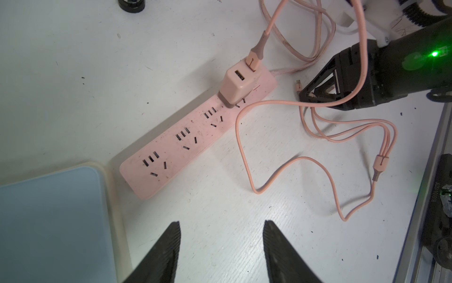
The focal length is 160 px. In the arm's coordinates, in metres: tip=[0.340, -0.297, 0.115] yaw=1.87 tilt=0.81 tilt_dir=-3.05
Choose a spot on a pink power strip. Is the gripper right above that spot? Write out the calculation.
Pink power strip: at (195, 137)
Going straight down, the gripper lands at: (205, 212)
Error right in the picture ~ -0.017 m
Error up in the picture ~ 0.078 m
Picture right, in the arm's axes = (cos(yaw), sin(yaw)) = (cos(1.87), sin(1.87)) = (-0.295, 0.956)
Picture up, in the arm's axes = (-sin(yaw), cos(yaw)) = (-0.956, -0.295)
Move = error right * picture right + error up * picture up = -0.017 * (-0.295, 0.956) + 0.078 * (-0.956, -0.295) = (-0.070, -0.039) m
Target = tip + move = (0.340, -0.297) + (-0.070, -0.039) = (0.270, -0.336) m
Distance to move = sqrt((-0.070)**2 + (-0.039)**2) = 0.080 m
Lined up (within 0.02 m)? 0.080 >= 0.02, so no
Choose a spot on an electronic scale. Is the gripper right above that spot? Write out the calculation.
Electronic scale: at (48, 220)
Going straight down, the gripper lands at: (205, 212)
Error right in the picture ~ -0.134 m
Error up in the picture ~ 0.000 m
Picture right, in the arm's axes = (cos(yaw), sin(yaw)) = (cos(1.87), sin(1.87)) = (-0.295, 0.956)
Picture up, in the arm's axes = (-sin(yaw), cos(yaw)) = (-0.956, -0.295)
Move = error right * picture right + error up * picture up = -0.134 * (-0.295, 0.956) + 0.000 * (-0.956, -0.295) = (0.040, -0.128) m
Target = tip + move = (0.340, -0.297) + (0.040, -0.128) = (0.380, -0.425) m
Distance to move = sqrt(0.040**2 + (-0.128)**2) = 0.134 m
Lined up (within 0.02 m)? 0.134 >= 0.02, so no
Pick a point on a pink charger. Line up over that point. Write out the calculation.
Pink charger: at (238, 85)
Going straight down, the gripper lands at: (205, 212)
Error right in the picture ~ 0.023 m
Error up in the picture ~ 0.119 m
Picture right, in the arm's axes = (cos(yaw), sin(yaw)) = (cos(1.87), sin(1.87)) = (-0.295, 0.956)
Picture up, in the arm's axes = (-sin(yaw), cos(yaw)) = (-0.956, -0.295)
Move = error right * picture right + error up * picture up = 0.023 * (-0.295, 0.956) + 0.119 * (-0.956, -0.295) = (-0.121, -0.013) m
Target = tip + move = (0.340, -0.297) + (-0.121, -0.013) = (0.219, -0.310) m
Distance to move = sqrt((-0.121)**2 + (-0.013)**2) = 0.122 m
Lined up before the move (within 0.02 m)? 0.122 >= 0.02, so no
